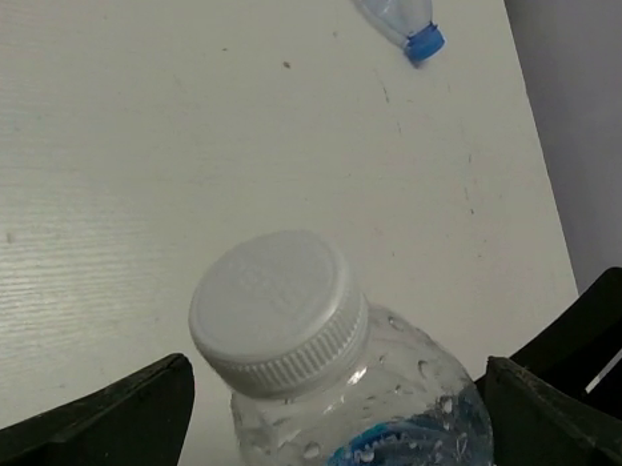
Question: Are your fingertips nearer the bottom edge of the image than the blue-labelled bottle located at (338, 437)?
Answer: no

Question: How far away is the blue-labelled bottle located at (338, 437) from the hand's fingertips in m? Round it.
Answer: 0.02 m

